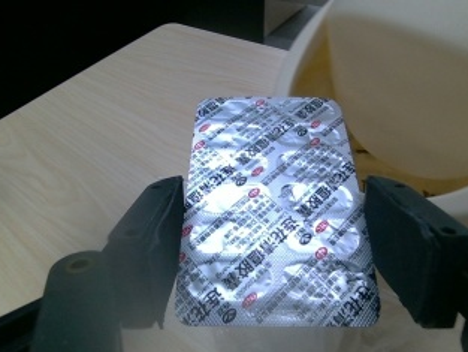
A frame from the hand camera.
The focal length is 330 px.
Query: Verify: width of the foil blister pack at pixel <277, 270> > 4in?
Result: No
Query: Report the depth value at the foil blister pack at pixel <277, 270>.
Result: 3.3in
